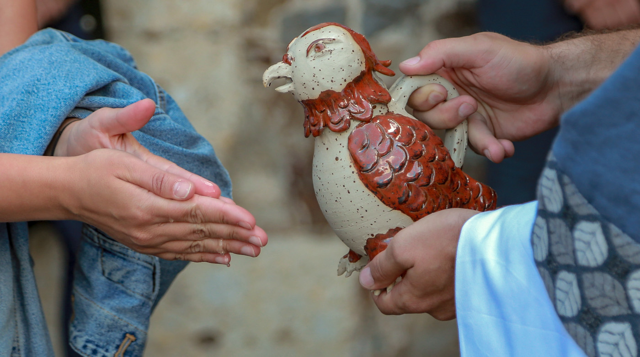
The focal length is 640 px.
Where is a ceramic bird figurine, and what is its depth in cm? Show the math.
Pixel: (370, 142)
Endpoints: (305, 33), (417, 219)
Size in pixels = sqrt((417 - 305)^2 + (219 - 33)^2) = 217 px
Real size: about 16.5 cm
Distance = focal length * real size / size in pixels = 640 * 16.5 / 217 = 48.7 cm
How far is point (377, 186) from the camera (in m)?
0.480
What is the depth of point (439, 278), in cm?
46.1
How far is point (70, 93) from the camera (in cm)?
51.9
